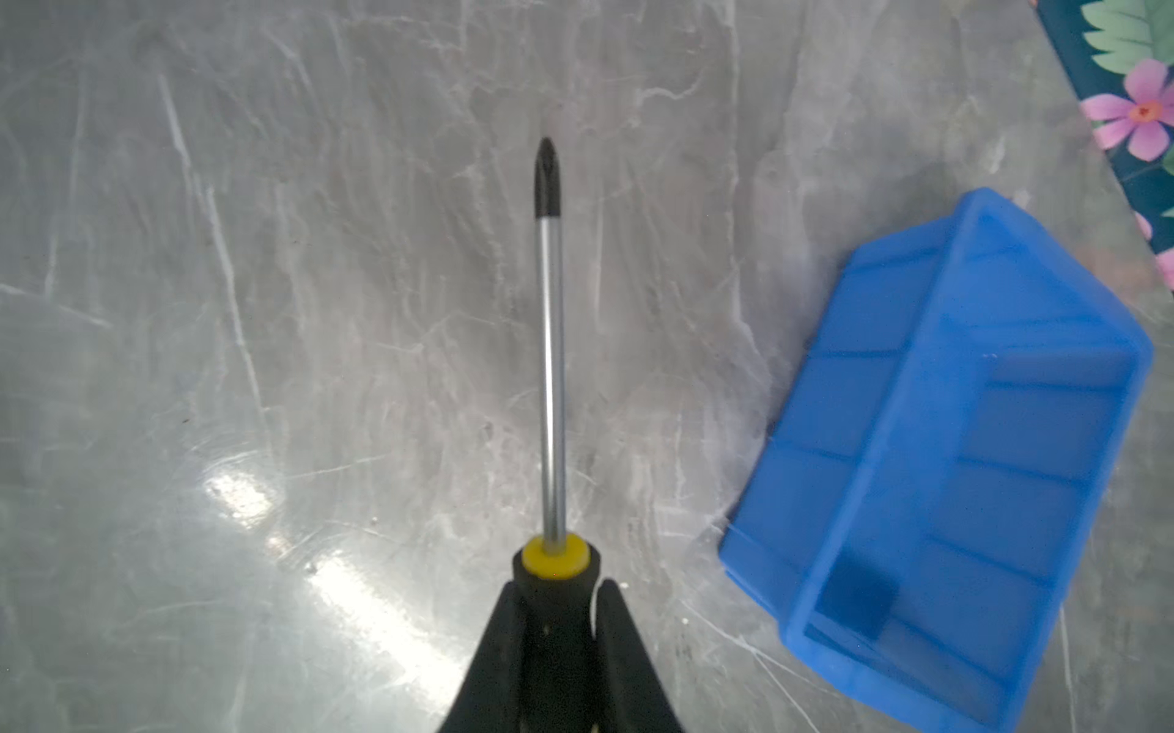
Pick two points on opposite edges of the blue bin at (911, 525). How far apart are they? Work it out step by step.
Actual size ≈ 20.6 cm
Edges: (842, 691), (1047, 234)
Size in the image = √((1047 - 842)² + (691 - 234)²) = 501 px
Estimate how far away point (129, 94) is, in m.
0.153
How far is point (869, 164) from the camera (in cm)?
23.0
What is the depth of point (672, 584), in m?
0.208
